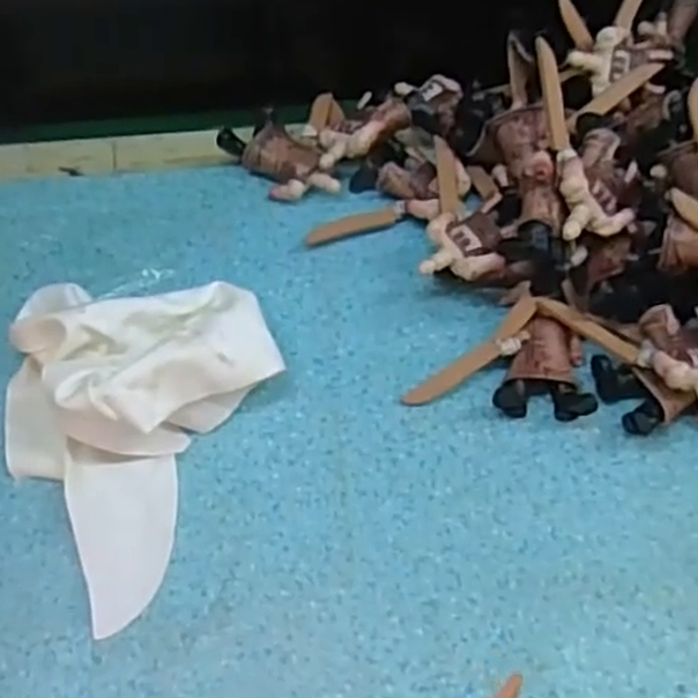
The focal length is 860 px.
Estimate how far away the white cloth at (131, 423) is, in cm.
33.9
